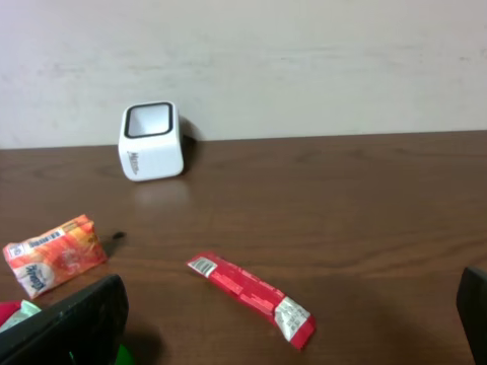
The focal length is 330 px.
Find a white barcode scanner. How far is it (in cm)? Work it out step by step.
Pixel: (150, 132)
Edges: (117, 145), (180, 137)
Apparent span = √((180 - 117)² + (145 - 137)²) = 64 px
True span ≈ 8.7 cm
Distance = focal length × true span / apparent span = 330 × 8.7 / 64 = 44.9 cm
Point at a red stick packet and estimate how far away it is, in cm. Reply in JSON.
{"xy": [229, 277], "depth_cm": 30.2}
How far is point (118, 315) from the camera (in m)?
0.09
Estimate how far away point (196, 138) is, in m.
0.61
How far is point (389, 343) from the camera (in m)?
0.25
